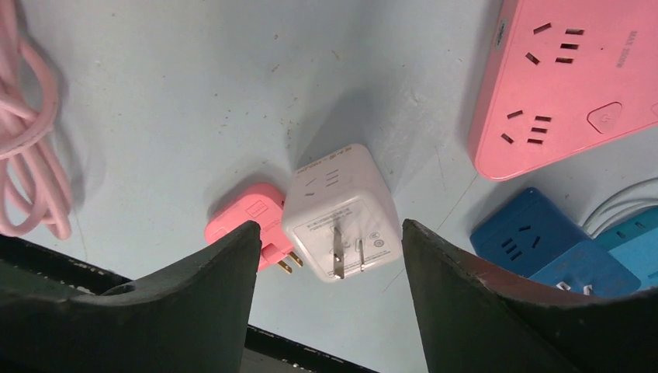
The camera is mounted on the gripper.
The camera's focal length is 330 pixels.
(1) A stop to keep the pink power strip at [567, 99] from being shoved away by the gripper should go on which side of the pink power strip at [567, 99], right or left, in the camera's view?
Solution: right
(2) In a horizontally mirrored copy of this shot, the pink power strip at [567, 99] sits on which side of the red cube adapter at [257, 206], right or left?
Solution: left
